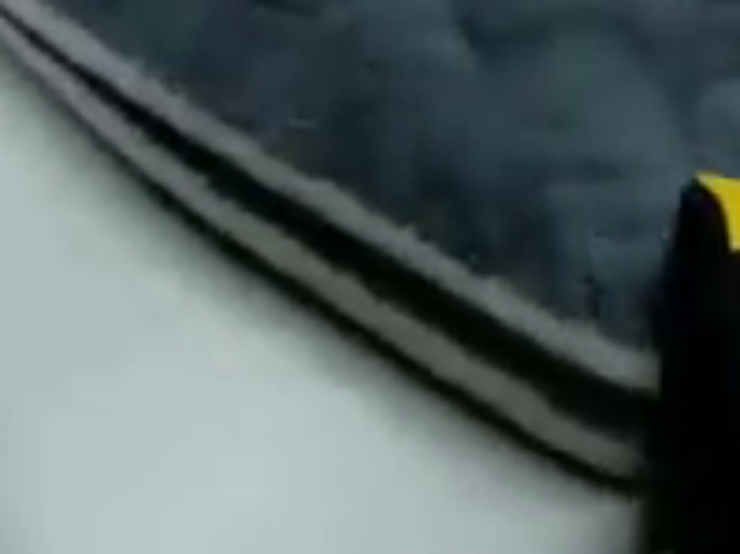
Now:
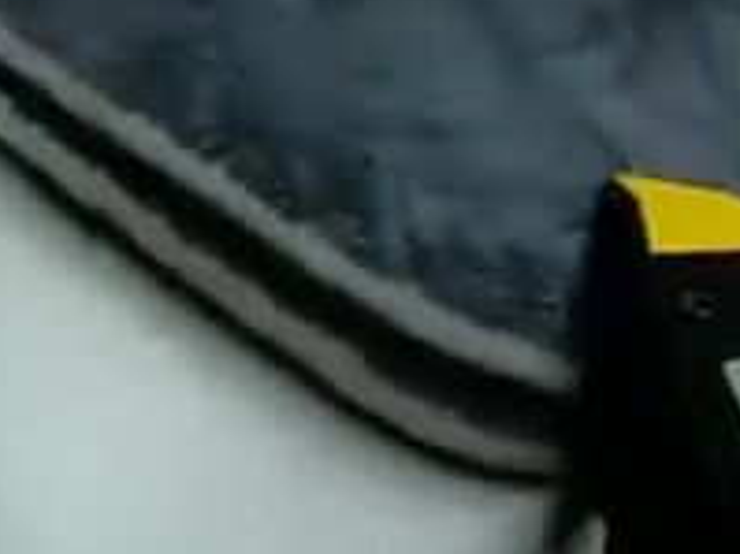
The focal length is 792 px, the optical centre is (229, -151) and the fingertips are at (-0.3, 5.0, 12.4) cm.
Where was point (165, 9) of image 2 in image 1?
[341, 74]
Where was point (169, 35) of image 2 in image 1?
[348, 100]
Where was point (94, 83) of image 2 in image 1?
[282, 155]
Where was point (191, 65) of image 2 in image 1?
[371, 128]
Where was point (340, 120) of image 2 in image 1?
[515, 172]
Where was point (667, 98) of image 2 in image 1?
out of view
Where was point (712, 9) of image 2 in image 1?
out of view
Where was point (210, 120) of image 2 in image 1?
[397, 185]
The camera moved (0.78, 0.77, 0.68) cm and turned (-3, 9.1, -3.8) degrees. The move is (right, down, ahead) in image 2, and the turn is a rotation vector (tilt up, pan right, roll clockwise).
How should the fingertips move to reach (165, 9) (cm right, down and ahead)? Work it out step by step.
In image 1: (341, 74)
Lens distortion: too large to triangulate
Depth by eye ~ 15.2 cm
Right of the camera = (x - centre x) * depth / focal length = (165 - 229) * 15.2 / 792 = -1.2 cm
Down from the camera = (y - centre y) * depth / focal length = (9 - (-151)) * 15.2 / 792 = 3.1 cm
From the fingertips = (right, down, depth) - fingertips = (-1.2, 3.1, 15.2) - (-0.3, 5.0, 12.4) = (-0.9, -1.9, 2.8) cm
Between the fingers? no
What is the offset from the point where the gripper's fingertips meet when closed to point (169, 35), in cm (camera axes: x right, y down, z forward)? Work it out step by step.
In image 1: (348, 100)
Lens distortion: too large to triangulate
Depth by eye ~ 14.6 cm
Right of the camera = (x - centre x) * depth / focal length = (169 - 229) * 14.6 / 792 = -1.1 cm
Down from the camera = (y - centre y) * depth / focal length = (35 - (-151)) * 14.6 / 792 = 3.4 cm
From the fingertips = (right, down, depth) - fingertips = (-1.1, 3.4, 14.6) - (-0.3, 5.0, 12.4) = (-0.8, -1.6, 2.2) cm
Between the fingers? no
